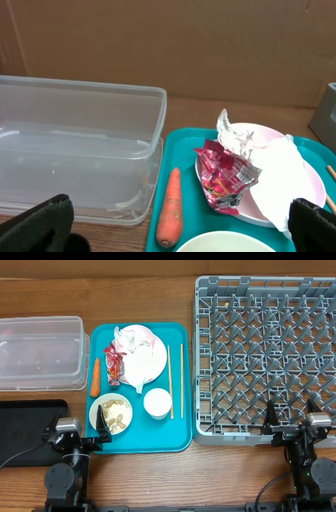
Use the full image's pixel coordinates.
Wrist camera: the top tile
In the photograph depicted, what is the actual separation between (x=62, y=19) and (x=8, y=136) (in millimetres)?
304

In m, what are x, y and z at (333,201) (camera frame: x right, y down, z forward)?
(0.240, 0.109, 0.311)

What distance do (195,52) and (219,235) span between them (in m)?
0.446

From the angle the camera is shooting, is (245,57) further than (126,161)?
Yes

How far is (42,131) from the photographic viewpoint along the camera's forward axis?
0.438 m

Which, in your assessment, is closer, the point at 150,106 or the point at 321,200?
the point at 321,200

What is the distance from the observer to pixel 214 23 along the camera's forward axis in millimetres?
517

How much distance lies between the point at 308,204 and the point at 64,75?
0.660 m

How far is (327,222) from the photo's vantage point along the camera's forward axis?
2.71 inches

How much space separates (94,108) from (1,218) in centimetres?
20.3

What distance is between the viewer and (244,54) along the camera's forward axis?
1.787 feet

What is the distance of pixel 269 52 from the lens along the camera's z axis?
0.535 m

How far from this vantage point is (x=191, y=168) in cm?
36.6

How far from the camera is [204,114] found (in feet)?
1.768

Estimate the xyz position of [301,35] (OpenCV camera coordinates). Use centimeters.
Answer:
(31.2, -21.1, 50.7)

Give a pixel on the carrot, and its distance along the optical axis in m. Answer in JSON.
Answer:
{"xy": [171, 209], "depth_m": 0.262}

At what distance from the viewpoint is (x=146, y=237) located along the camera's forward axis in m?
0.264
